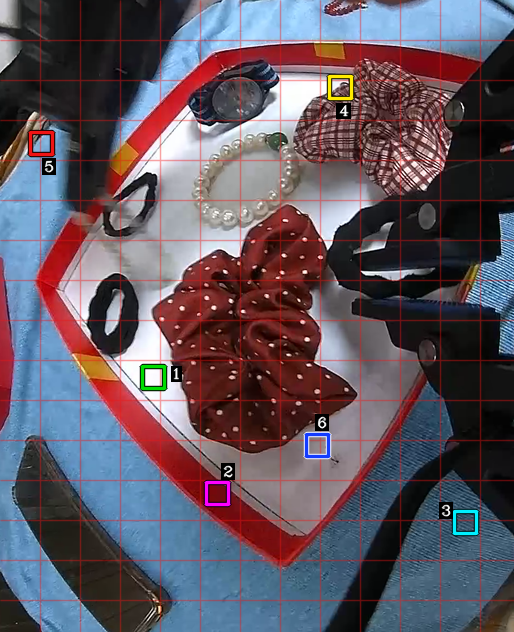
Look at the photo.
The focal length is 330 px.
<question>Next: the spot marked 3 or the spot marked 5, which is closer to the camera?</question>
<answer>The spot marked 3 is closer to the camera.</answer>
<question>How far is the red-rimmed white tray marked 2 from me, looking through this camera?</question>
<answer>I'd say 4.8in.</answer>
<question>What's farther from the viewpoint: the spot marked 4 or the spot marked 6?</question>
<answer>Farther: the spot marked 4</answer>
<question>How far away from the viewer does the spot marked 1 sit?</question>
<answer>It's about 6.7in away.</answer>
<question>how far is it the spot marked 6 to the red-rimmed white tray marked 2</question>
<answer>About 1.8in apart.</answer>
